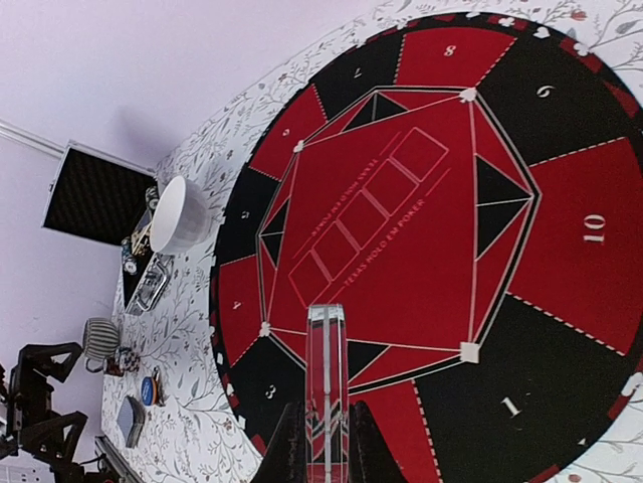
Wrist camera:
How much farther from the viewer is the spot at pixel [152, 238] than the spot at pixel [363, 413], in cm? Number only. 39.7
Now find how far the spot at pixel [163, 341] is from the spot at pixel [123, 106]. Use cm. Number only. 48.5
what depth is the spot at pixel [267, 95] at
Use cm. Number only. 49.6
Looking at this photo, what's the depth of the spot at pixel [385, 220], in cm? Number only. 27.5
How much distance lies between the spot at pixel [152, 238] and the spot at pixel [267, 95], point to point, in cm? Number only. 28.3
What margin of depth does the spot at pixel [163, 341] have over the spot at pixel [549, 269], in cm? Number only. 31.9
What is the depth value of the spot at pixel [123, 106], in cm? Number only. 60.0
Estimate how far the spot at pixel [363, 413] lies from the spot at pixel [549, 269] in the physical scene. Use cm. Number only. 16.4
